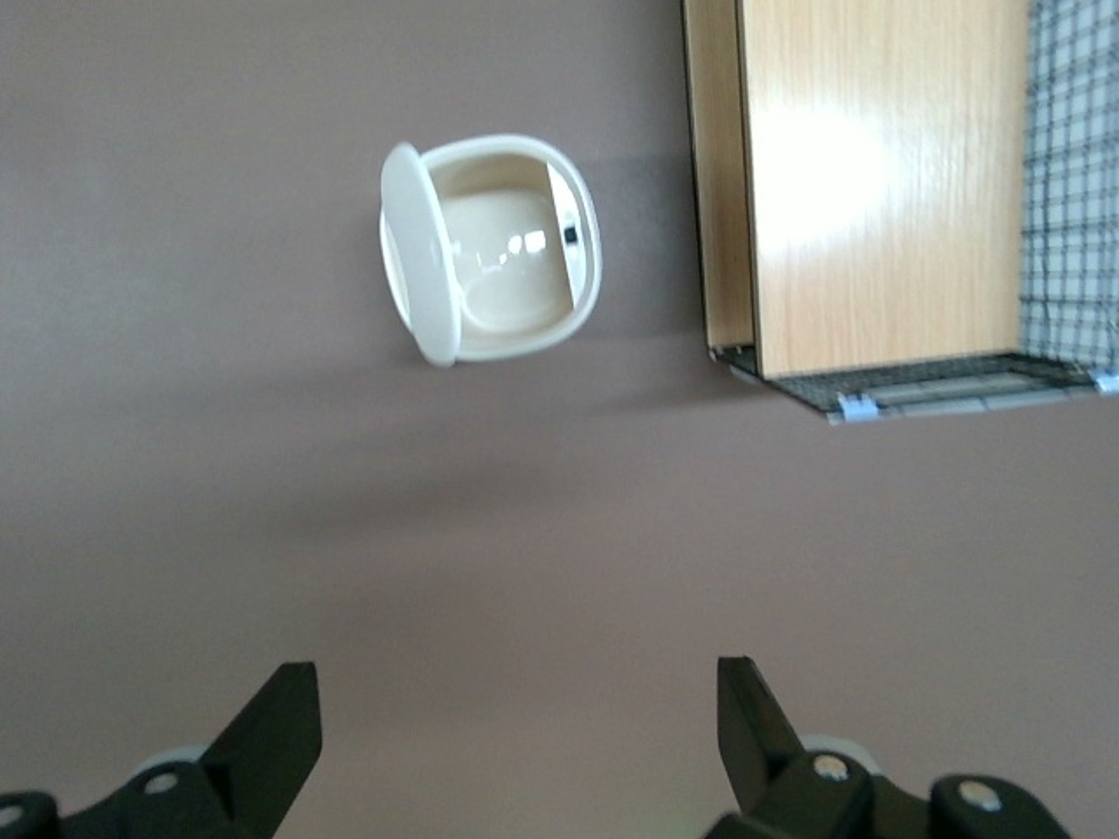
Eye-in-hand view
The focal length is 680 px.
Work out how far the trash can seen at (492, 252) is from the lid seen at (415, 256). 14.8 centimetres
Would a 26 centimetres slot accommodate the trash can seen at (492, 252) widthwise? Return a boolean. true
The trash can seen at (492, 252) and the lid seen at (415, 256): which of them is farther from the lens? the trash can
